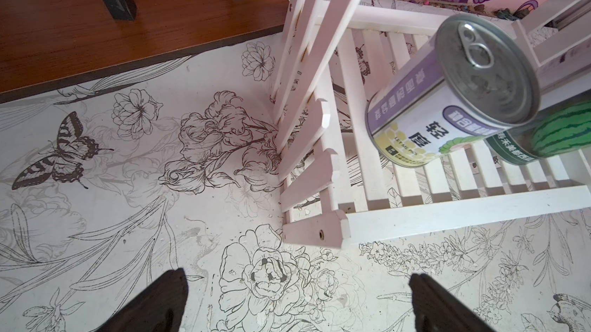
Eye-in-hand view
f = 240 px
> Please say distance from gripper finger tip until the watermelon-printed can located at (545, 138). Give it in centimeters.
23.6 centimeters
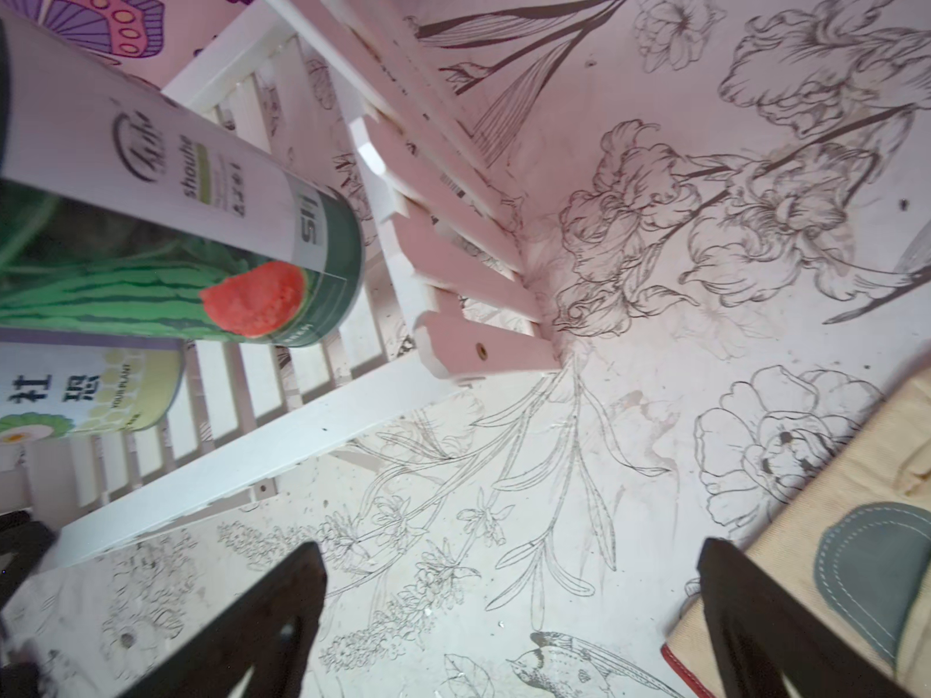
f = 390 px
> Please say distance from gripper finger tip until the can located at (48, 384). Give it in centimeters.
22.5 centimeters
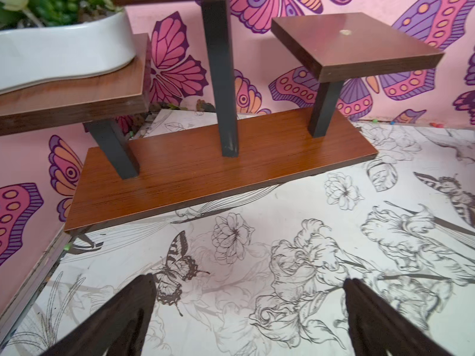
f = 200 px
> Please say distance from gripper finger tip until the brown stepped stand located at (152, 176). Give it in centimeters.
25.7 centimeters
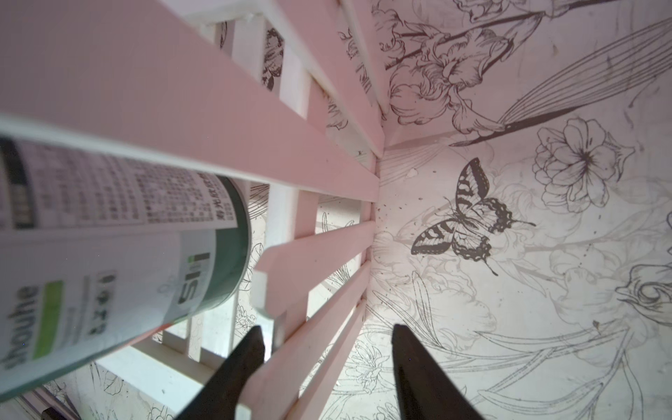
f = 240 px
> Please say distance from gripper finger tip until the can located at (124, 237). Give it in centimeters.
7.8 centimeters
